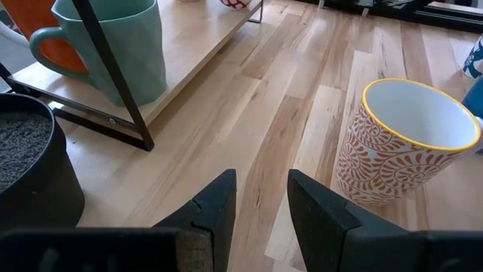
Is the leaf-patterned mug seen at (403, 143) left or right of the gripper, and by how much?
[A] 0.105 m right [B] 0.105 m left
A
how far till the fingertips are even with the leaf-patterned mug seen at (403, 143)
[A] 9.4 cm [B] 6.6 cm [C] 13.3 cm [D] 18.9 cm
B
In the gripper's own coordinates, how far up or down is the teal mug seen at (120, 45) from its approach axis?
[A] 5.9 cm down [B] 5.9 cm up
B
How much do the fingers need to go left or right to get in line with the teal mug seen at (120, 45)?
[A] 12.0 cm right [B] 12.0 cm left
B
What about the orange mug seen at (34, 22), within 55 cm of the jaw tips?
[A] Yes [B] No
A
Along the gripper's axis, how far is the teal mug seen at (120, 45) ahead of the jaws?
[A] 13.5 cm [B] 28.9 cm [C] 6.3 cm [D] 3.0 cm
A
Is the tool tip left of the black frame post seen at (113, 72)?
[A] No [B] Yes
A
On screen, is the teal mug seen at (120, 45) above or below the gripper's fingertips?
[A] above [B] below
A
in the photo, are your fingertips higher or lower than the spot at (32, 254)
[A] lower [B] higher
B
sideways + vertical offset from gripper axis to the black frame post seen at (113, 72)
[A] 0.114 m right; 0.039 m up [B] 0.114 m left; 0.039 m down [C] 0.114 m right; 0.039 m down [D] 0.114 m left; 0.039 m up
D
